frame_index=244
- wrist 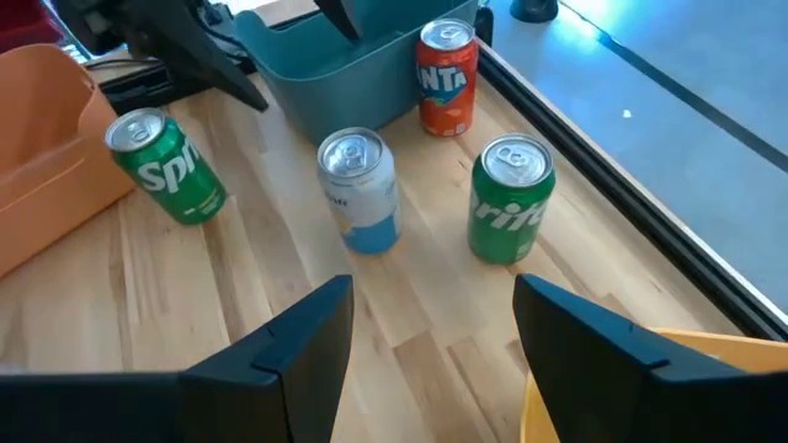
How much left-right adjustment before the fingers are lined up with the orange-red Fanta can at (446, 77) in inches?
1.3 to the right
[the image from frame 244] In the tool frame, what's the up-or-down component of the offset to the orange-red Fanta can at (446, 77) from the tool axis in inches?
2.0 up
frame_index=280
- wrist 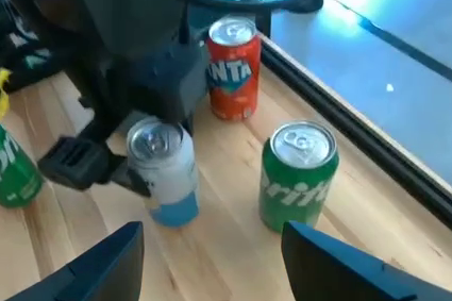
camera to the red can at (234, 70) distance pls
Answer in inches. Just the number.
15.9
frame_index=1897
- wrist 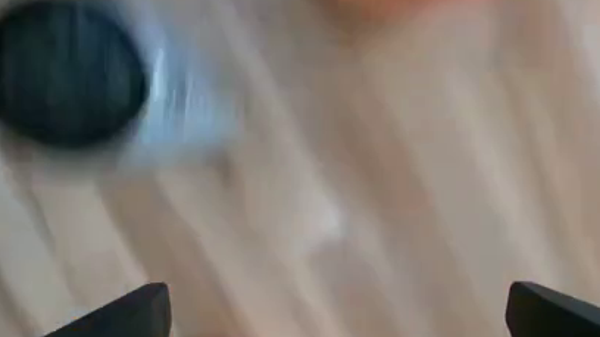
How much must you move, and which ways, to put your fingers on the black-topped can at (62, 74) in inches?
3.2 to the left; 1.8 up; 2.0 forward
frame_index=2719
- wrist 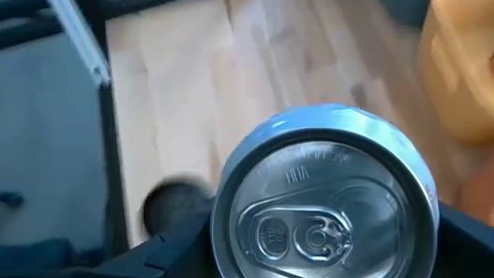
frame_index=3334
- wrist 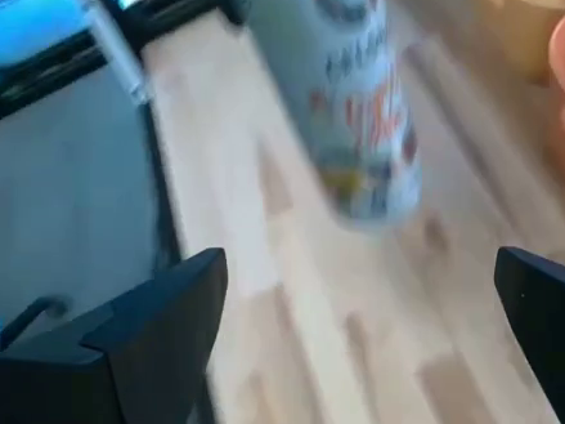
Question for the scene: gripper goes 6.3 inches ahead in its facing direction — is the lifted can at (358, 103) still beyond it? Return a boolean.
False
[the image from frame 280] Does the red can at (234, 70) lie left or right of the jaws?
right
